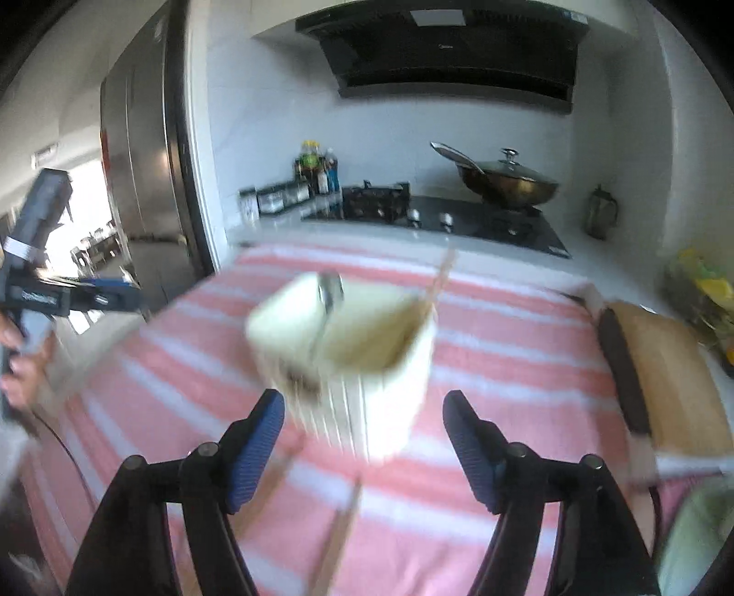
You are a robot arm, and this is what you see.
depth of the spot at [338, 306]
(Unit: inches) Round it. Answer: 13 in
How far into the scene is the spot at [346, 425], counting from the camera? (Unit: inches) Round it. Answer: 10 in
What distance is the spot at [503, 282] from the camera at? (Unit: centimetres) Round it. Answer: 53 cm
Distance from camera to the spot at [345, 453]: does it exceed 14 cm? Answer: yes
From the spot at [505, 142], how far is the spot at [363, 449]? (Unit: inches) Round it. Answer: 43 in
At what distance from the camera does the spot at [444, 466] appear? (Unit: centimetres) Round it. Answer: 25 cm
